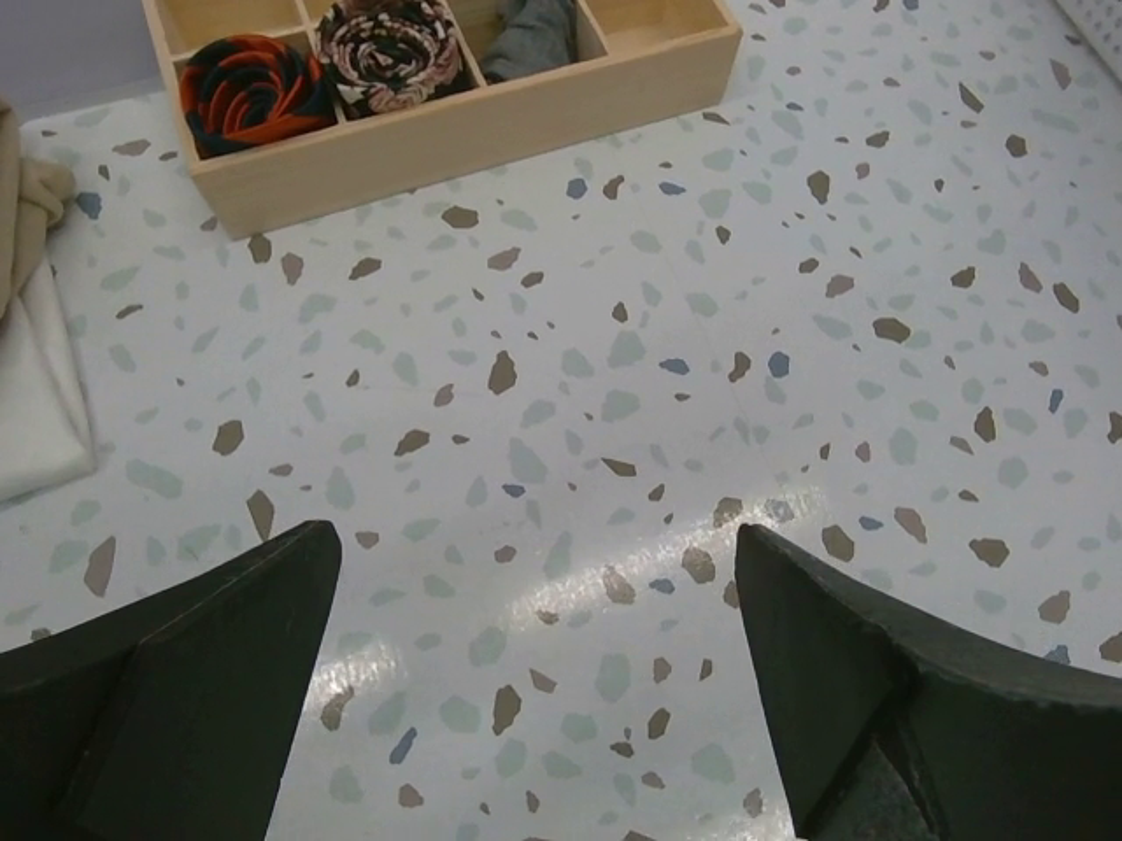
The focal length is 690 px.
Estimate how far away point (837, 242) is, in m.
0.400
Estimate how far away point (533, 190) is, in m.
0.402
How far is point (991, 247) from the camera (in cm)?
40.5
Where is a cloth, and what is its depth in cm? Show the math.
Pixel: (391, 56)
Opposite edges: (325, 66), (455, 35)
Size in the image = sqrt((455 - 325)**2 + (66 - 35)**2) = 134 px
Actual size ~ 6.8 cm
Depth = focal length * actual size / size in the image = 690 * 6.8 / 134 = 35.0 cm
